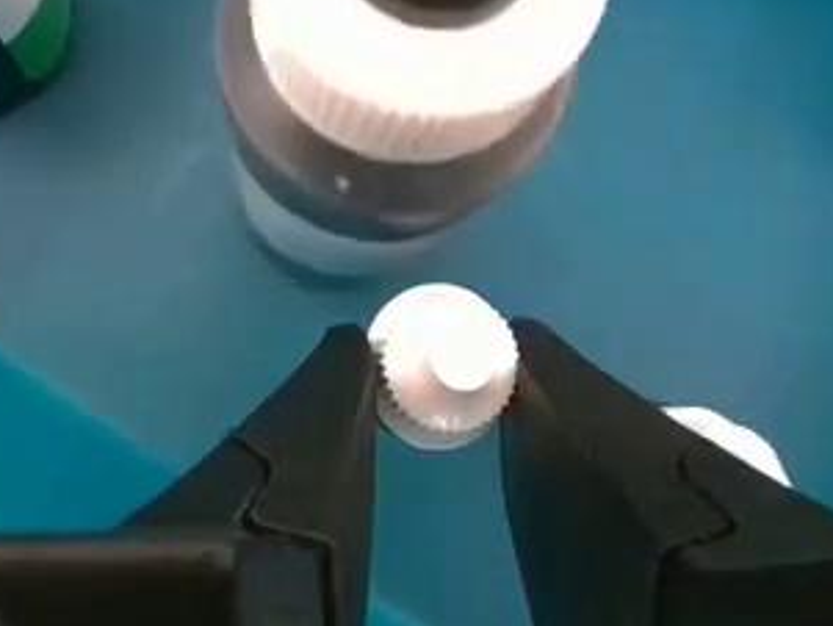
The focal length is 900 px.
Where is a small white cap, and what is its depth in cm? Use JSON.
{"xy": [441, 333], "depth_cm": 9.8}
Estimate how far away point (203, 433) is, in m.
0.153
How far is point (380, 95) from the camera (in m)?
0.071
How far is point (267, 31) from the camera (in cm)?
7.5
